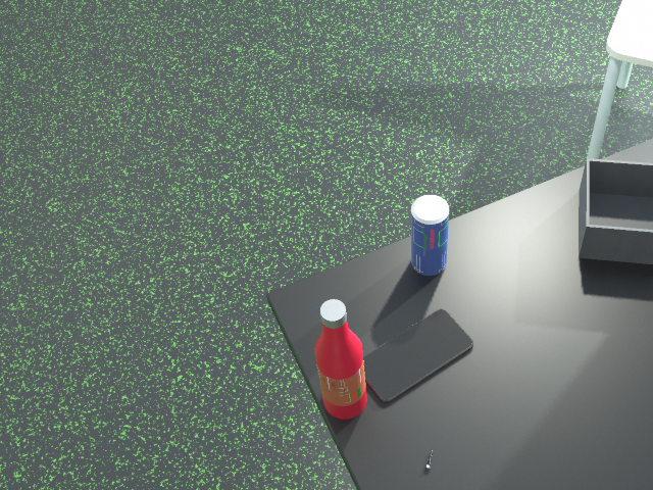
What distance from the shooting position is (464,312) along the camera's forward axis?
4.249ft

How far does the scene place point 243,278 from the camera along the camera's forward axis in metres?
2.206

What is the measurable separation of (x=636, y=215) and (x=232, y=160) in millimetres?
1313

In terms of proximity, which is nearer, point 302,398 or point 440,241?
point 440,241

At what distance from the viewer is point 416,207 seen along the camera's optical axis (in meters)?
1.246

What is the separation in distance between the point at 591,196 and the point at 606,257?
121 millimetres

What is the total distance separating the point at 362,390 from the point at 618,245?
1.444ft

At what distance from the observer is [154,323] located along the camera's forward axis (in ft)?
7.049

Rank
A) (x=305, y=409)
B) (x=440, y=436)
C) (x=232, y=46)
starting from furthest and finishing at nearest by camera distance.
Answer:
(x=232, y=46) > (x=305, y=409) > (x=440, y=436)

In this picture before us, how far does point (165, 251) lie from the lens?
2274 mm

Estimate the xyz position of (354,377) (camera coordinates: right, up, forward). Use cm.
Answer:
(3.5, -16.7, 112.6)

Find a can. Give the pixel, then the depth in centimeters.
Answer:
(429, 235), 125.2 centimeters

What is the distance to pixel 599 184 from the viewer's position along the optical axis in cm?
138.4

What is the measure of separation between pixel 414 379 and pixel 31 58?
200.1 centimetres

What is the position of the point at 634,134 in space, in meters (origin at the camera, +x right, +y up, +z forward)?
(0.823, 0.296, 2.384)

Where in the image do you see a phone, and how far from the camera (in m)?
(414, 355), 1.251 m

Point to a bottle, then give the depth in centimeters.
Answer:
[340,363], 109.4 centimeters

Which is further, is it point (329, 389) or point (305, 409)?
point (305, 409)

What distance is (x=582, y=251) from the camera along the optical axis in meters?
1.322

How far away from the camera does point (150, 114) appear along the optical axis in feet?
8.440
